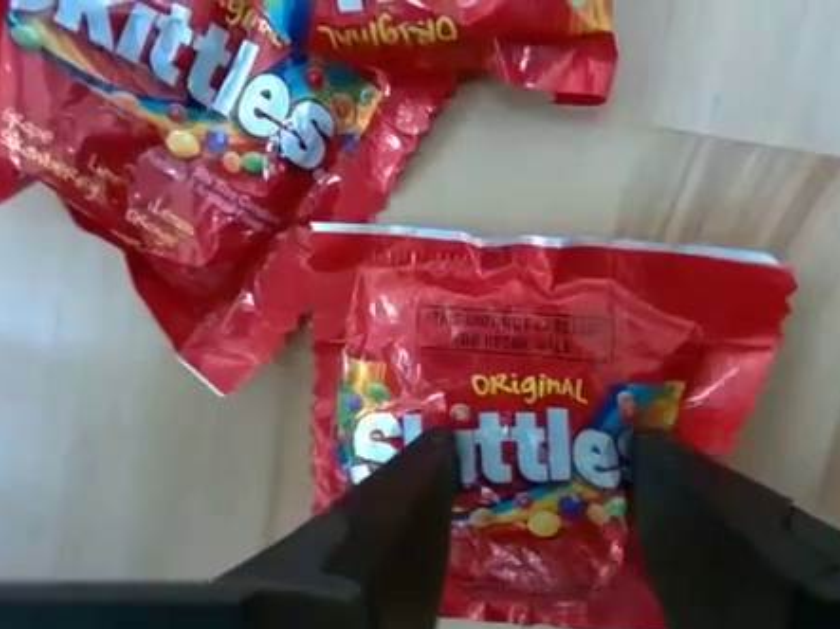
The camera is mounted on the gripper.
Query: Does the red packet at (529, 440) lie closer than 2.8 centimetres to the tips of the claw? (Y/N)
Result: Y
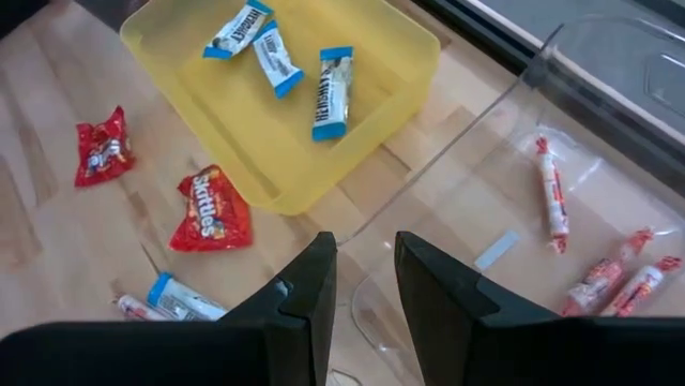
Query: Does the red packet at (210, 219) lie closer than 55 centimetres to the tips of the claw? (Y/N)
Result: Y
